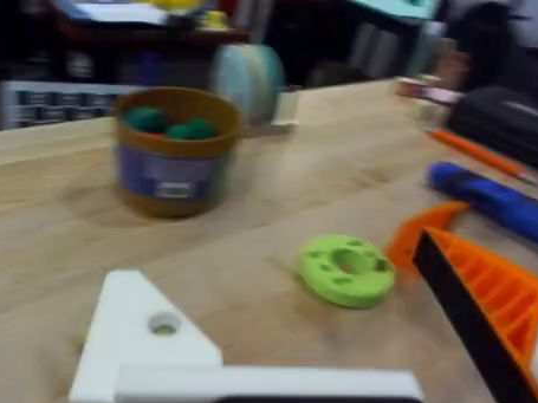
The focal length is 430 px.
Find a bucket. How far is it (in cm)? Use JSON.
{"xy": [172, 170], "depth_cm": 42.5}
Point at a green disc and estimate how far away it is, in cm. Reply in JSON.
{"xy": [345, 267], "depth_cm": 43.4}
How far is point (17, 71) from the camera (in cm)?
331.7
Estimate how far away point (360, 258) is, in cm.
43.2
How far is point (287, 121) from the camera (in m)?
0.72
